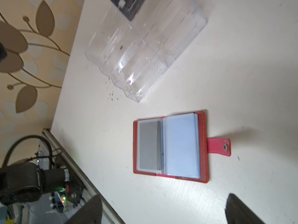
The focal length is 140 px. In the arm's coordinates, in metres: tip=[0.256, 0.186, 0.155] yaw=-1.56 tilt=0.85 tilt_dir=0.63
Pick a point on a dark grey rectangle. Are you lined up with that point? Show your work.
Dark grey rectangle: at (150, 146)
Going straight down, the gripper lands at: (214, 176)
Gap right in the picture: about -0.116 m
Gap up in the picture: about 0.042 m
Picture right, in the arm's axes = (cos(yaw), sin(yaw)) = (cos(-1.56), sin(-1.56)) = (0.011, -1.000)
Picture up, in the arm's axes = (-sin(yaw), cos(yaw)) = (1.000, 0.011)
Move = gap right * picture right + gap up * picture up = -0.116 * (0.011, -1.000) + 0.042 * (1.000, 0.011) = (0.041, 0.116) m
Goal = tip + move = (0.256, 0.186) + (0.041, 0.116) = (0.297, 0.302) m
Distance to move = sqrt(0.041^2 + 0.116^2) = 0.123 m
Lined up (within 0.02 m)? 0.123 >= 0.02, so no
